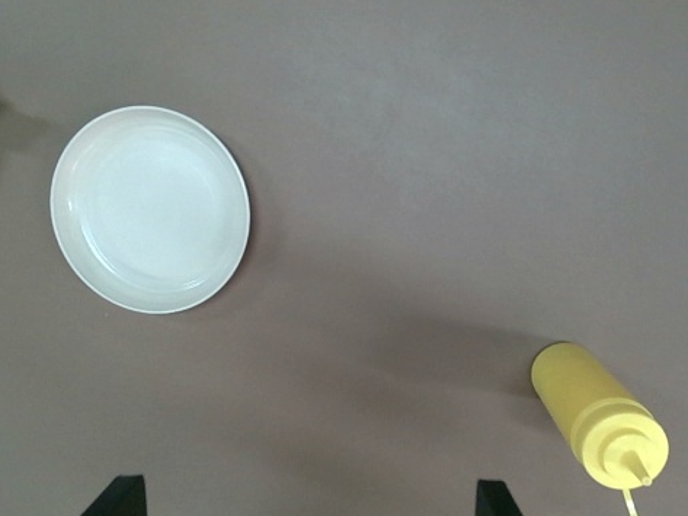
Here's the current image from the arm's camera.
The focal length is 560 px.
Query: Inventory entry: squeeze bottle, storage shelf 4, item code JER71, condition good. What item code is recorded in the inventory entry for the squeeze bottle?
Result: The recorded item code is JER71.
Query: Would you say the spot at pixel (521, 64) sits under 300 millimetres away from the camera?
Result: no
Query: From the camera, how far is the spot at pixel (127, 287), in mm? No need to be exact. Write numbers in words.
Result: five hundred seventy-four millimetres
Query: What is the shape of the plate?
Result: The plate is round.
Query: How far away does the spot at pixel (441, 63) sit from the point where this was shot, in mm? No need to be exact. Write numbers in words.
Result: five hundred twenty-five millimetres
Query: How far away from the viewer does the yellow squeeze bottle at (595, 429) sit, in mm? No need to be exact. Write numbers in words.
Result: three hundred ninety-three millimetres
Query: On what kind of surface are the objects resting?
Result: A plain, greyish flat surface
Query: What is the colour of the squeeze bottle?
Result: The squeeze bottle is yellow.
